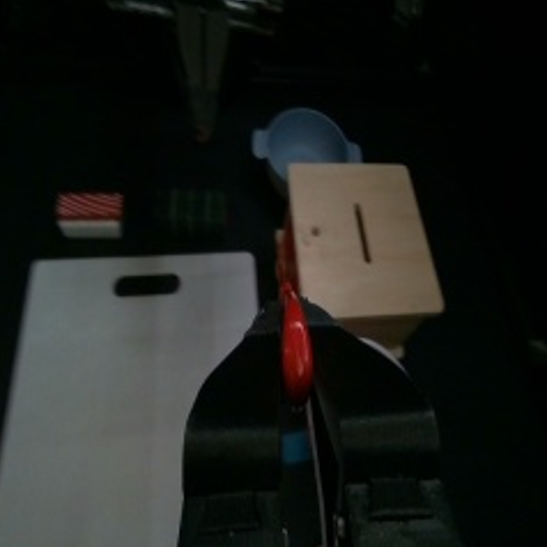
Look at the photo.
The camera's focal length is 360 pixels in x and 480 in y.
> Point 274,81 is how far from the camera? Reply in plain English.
About 60.8 cm from the camera.
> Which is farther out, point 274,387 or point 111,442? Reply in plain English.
I think point 111,442.
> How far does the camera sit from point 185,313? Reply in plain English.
It's about 43.2 cm away.
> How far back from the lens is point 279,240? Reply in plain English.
It's roughly 48.4 cm from the lens.
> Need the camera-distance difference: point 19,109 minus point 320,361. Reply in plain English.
Around 42.5 cm, I think.
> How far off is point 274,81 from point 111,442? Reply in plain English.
About 47.5 cm.
